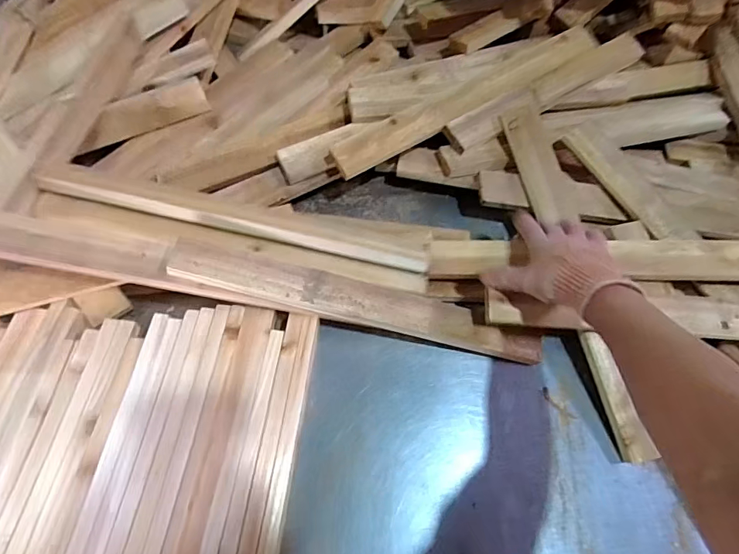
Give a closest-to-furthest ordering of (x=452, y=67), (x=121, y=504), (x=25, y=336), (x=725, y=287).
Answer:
(x=121, y=504) → (x=25, y=336) → (x=725, y=287) → (x=452, y=67)

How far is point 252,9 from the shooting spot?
2.804 ft

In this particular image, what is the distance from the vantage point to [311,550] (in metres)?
0.487

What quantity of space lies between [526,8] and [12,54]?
86.0 centimetres

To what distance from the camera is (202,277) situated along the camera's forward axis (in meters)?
0.509

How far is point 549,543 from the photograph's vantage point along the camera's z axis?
50.5 centimetres

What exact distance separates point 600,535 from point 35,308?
0.745 m

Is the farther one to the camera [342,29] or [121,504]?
[342,29]

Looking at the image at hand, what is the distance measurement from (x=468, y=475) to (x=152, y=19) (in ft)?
2.727

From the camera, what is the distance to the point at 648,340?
0.371 meters

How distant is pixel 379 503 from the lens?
1.675ft

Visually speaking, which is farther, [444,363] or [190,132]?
[190,132]

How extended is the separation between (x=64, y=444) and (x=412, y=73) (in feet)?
2.311

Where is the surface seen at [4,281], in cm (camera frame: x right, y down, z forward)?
(-43.6, 0.5, 52.0)

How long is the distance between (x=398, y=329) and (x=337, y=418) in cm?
13.5

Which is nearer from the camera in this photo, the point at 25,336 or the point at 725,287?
the point at 25,336

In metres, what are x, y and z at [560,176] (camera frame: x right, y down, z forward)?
(0.284, -0.150, 0.648)

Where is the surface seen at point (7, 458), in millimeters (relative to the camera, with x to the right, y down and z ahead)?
(-388, 195, 466)

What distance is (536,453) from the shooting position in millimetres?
550

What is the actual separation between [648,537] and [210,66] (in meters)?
0.927

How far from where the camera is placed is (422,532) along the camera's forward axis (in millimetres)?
501

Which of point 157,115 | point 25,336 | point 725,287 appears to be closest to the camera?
point 25,336

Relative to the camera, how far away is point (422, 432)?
551 mm
